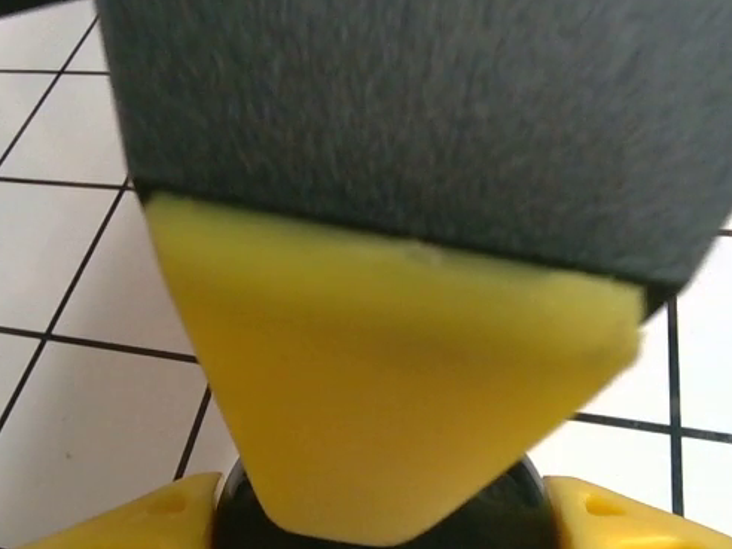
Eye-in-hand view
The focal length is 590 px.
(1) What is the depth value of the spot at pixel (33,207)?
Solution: 357 millimeters
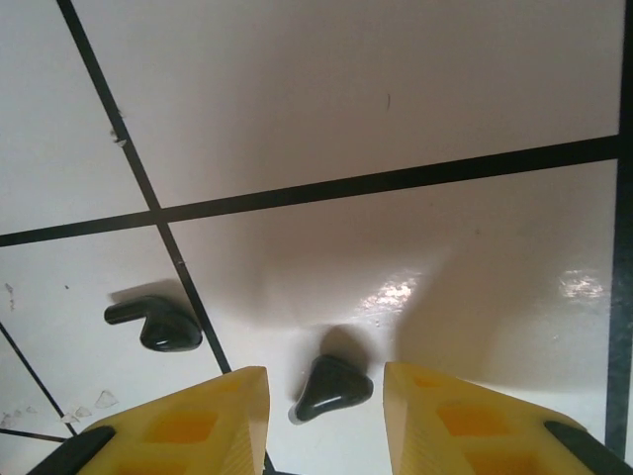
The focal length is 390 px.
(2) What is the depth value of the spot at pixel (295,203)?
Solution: 86 millimeters
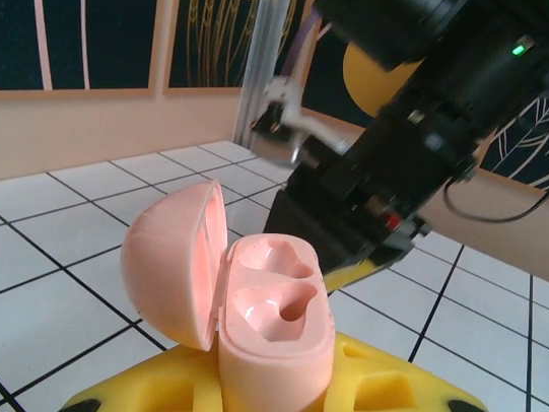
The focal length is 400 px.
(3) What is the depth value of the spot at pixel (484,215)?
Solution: 683 millimeters
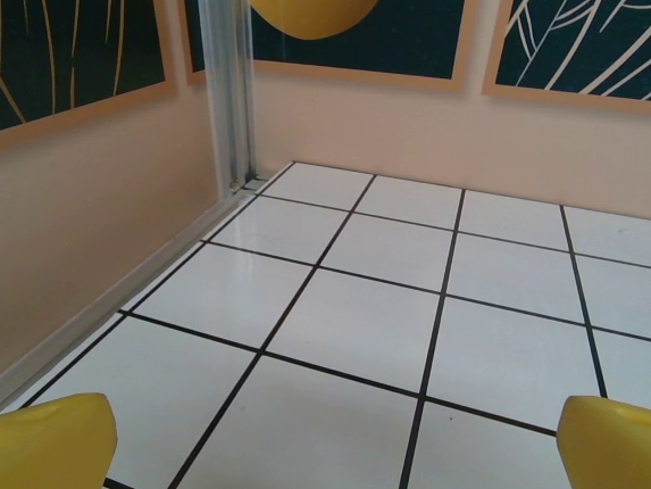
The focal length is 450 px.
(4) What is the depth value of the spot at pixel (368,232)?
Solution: 407 millimeters
